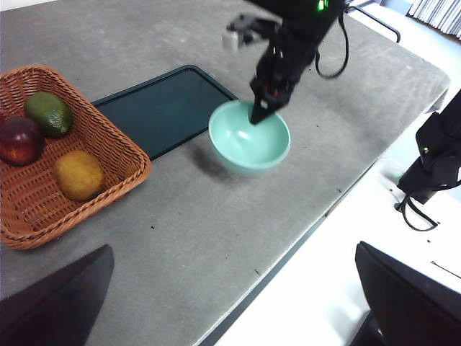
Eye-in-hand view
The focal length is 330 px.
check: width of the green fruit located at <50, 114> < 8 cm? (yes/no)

Yes.

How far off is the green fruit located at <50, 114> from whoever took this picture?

About 47.7 cm.

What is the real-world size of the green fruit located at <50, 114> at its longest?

About 7.4 cm.

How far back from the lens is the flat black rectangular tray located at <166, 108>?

About 61.2 cm.

